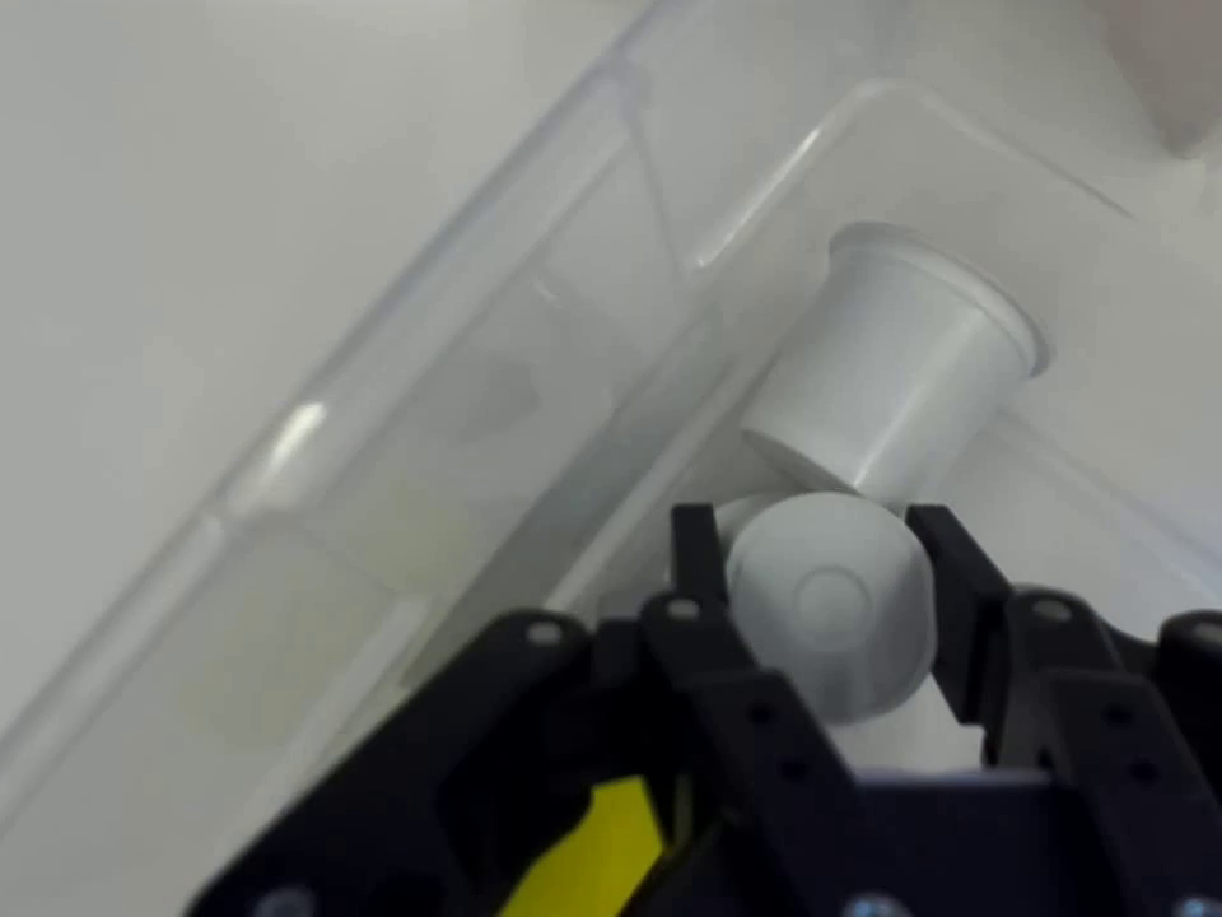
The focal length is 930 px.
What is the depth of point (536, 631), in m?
0.118
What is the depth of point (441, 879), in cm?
8.3
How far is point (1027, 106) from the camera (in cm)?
23.2
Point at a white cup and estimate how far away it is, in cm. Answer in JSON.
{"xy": [912, 348], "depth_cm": 16.9}
